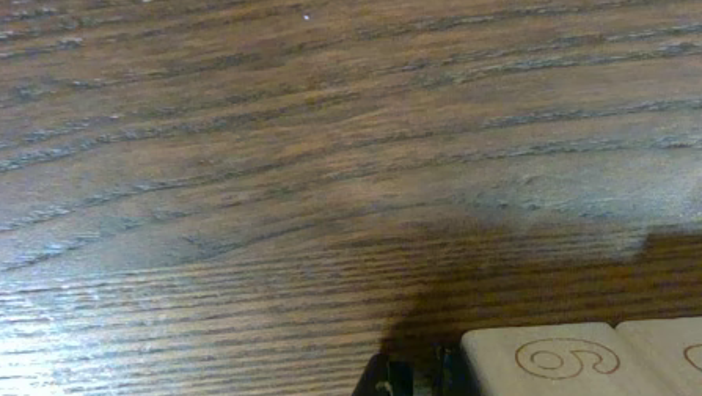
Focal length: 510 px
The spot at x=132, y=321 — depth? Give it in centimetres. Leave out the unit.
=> 9.4
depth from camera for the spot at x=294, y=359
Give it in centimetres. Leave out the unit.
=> 9.7
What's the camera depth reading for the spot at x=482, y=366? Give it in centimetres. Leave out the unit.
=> 8.4
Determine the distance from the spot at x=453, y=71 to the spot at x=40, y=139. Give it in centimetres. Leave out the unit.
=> 6.6
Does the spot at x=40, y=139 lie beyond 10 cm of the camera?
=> no
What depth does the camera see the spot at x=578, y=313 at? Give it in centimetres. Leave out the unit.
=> 9.4
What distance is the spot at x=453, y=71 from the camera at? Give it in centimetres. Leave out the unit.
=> 8.1
